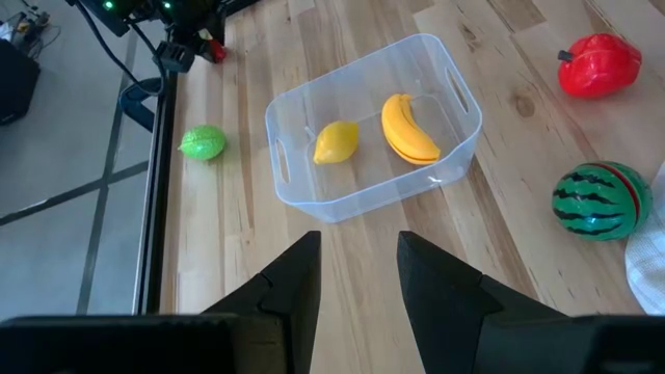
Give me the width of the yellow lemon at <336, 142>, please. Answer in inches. Around 1.9 in, I'd say.
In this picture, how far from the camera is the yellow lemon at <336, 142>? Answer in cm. It's roughly 37.6 cm from the lens.
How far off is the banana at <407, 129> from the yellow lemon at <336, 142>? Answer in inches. Somewhere around 3.2 in.
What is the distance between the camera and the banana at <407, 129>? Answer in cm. It's 34.1 cm away.
